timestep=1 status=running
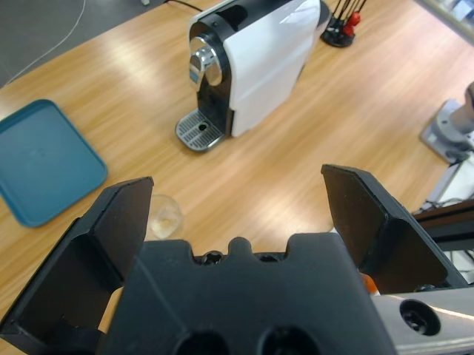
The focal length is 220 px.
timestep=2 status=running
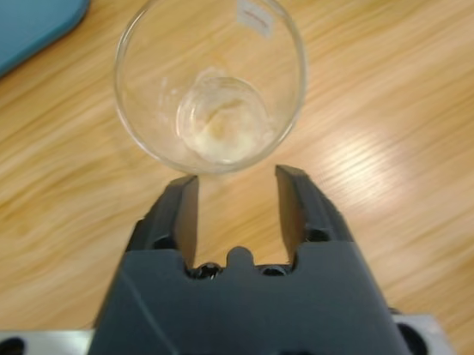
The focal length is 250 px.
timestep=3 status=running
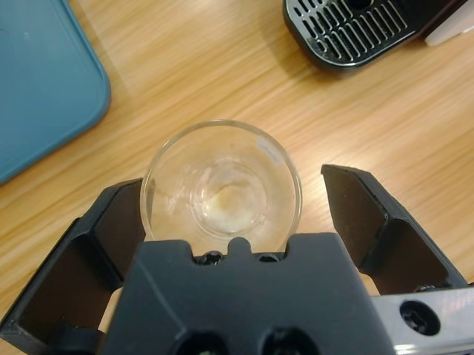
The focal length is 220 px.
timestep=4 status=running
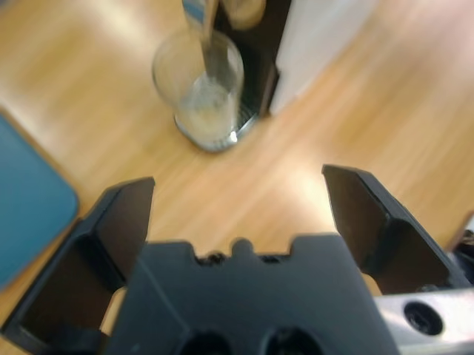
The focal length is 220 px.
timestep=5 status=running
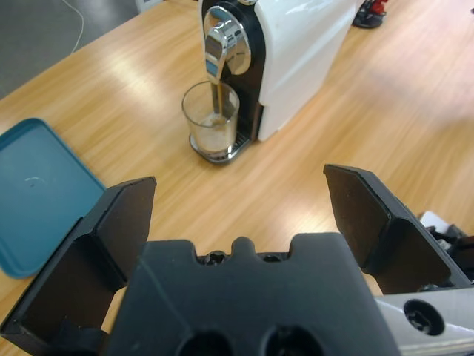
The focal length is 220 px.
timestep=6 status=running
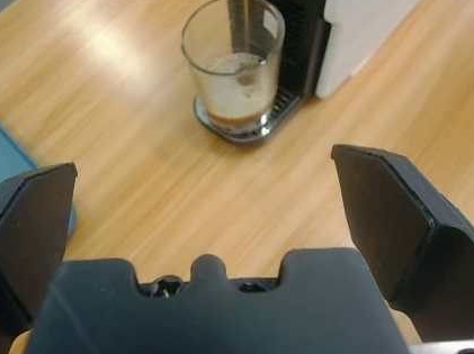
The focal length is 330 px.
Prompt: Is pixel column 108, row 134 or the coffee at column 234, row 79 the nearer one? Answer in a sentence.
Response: The closer one is the coffee at column 234, row 79.

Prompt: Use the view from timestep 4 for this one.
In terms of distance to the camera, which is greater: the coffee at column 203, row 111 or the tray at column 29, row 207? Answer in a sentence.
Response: The tray is further away.

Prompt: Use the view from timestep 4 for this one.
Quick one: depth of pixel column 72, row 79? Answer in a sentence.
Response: I'd estimate 281 millimeters.

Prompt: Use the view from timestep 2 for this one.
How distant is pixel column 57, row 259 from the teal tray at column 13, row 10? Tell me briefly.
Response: Straight line: 178 millimeters.

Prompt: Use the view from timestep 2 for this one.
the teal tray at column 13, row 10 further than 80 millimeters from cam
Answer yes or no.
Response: yes

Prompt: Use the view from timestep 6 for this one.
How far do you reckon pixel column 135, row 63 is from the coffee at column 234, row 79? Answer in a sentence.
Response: I get 191 millimeters.

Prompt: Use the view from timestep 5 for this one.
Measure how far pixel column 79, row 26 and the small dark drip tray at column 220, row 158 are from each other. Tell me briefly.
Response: Around 2018 millimeters, point to point.

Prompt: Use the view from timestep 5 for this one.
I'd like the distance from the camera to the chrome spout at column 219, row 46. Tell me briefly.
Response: 217 millimeters, roughly.

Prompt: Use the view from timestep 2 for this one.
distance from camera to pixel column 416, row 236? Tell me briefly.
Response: Looks like 171 millimeters.

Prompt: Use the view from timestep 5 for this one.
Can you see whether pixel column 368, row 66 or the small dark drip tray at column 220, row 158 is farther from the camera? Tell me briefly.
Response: pixel column 368, row 66

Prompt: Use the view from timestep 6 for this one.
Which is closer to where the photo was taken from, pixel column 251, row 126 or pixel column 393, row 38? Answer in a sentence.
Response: That would be pixel column 251, row 126.

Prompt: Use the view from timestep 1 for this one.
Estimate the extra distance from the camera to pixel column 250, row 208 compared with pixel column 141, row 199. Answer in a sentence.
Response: It's 322 millimeters farther away.

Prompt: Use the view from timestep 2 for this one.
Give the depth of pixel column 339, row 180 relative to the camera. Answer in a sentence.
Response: I'd estimate 174 millimeters.

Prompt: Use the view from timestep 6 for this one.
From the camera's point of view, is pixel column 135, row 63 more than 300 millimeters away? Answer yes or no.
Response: yes

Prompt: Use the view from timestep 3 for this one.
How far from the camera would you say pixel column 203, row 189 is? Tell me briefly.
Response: 178 millimeters or so.

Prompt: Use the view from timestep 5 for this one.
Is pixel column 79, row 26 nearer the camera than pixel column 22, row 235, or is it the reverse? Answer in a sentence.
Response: It looks like pixel column 22, row 235 is nearer.

